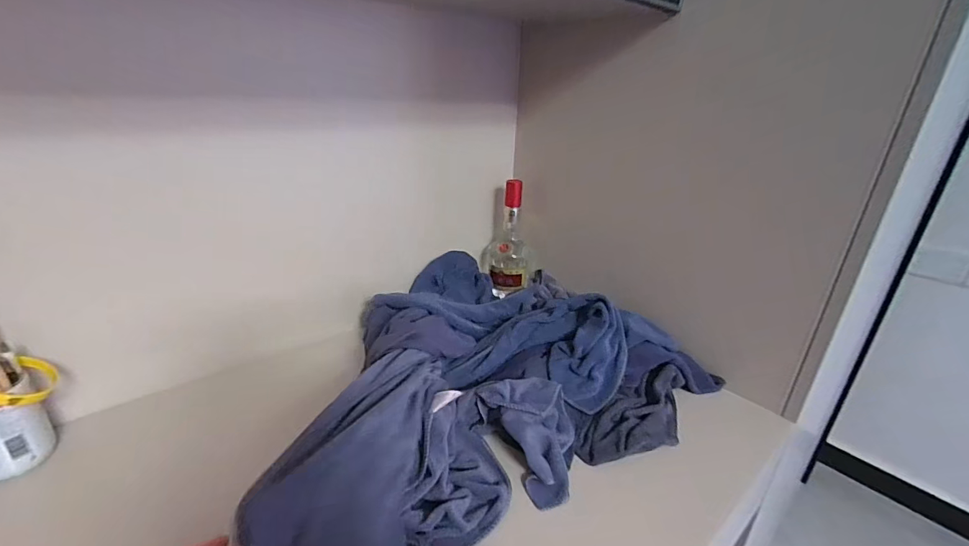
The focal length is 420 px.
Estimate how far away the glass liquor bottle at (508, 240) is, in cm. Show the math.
Edges: (507, 179), (518, 290)
Real size ≈ 23.2 cm
Size in pixels = √((518 - 507)² + (290 - 179)²) = 112 px
Depth = focal length · real size / size in pixels = 420 · 23.2 / 112 = 87.0 cm
